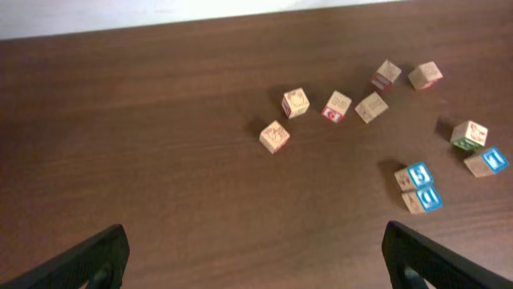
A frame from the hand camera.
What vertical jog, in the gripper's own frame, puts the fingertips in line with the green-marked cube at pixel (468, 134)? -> It's 84 mm down in the gripper's frame.
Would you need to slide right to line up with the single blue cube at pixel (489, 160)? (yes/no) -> yes
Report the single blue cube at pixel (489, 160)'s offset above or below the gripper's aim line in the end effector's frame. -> Move 113 mm down.
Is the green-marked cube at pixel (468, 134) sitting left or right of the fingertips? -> For the green-marked cube at pixel (468, 134), it's right.
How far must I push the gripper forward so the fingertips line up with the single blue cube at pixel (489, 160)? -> About 257 mm.
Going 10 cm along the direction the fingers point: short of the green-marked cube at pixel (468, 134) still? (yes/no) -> yes
